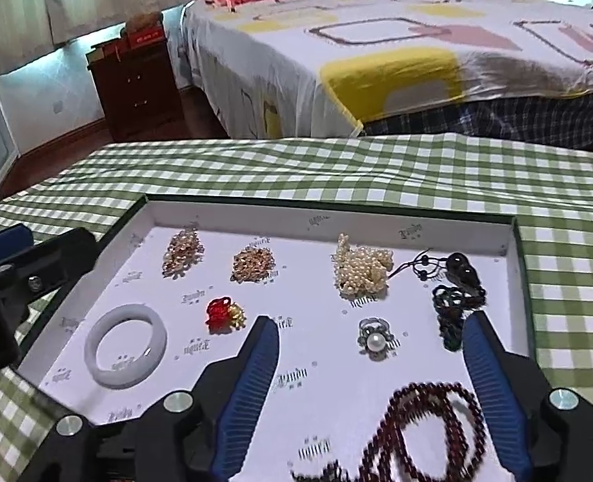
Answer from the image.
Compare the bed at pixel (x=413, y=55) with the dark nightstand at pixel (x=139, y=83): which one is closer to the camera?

Closer: the bed

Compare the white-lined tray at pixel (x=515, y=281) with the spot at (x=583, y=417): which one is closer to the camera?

Closer: the spot at (x=583, y=417)

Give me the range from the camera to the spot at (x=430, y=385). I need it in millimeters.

Around 192 mm.

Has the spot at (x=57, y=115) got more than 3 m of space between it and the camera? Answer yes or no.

No.

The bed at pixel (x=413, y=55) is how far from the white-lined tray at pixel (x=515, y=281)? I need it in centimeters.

About 39.6 cm.

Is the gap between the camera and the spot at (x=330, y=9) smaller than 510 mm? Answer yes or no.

No.

